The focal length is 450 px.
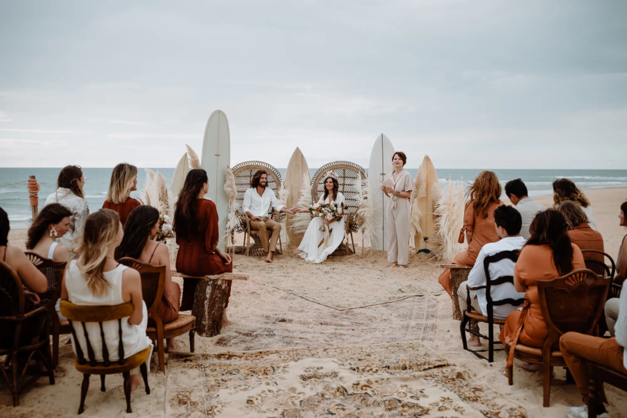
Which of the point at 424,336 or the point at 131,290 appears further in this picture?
the point at 424,336

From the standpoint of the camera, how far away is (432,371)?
324 cm

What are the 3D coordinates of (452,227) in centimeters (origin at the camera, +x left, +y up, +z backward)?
(-220, -29, -716)

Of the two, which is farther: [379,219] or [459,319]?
[379,219]

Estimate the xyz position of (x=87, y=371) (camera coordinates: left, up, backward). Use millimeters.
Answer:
(1254, -898, -2510)

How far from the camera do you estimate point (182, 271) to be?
3971 millimetres

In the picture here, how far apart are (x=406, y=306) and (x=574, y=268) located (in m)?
2.48

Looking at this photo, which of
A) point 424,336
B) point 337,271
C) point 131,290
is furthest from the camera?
point 337,271

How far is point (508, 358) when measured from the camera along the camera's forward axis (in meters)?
2.93

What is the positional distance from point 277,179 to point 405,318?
4.45m

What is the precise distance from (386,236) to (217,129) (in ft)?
11.9

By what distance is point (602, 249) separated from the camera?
3.46 meters

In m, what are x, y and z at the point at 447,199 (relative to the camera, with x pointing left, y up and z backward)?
(-2.15, 0.15, -7.25)

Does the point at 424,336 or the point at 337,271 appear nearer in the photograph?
the point at 424,336

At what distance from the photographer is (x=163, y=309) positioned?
3.22 m

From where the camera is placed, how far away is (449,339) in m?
3.96

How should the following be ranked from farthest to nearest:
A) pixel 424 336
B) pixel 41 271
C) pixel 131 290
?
pixel 424 336, pixel 41 271, pixel 131 290

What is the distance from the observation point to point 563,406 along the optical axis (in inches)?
106

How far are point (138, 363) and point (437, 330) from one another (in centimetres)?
274

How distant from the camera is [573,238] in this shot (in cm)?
346

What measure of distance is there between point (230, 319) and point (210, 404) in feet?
5.98

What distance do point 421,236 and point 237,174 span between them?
140 inches

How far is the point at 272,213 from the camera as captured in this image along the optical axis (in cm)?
812
